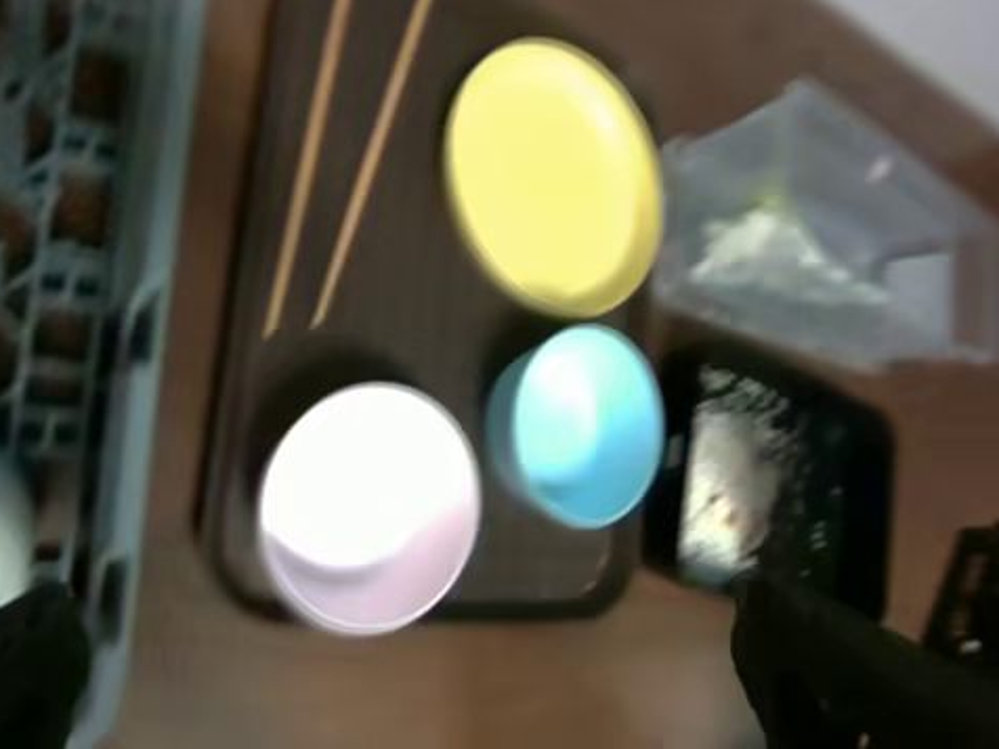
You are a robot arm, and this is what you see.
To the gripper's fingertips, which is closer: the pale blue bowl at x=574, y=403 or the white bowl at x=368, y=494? white bowl
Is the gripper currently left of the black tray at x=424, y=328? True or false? true
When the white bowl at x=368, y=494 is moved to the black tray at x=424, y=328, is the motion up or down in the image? up
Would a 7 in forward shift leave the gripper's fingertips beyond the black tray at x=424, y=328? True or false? false
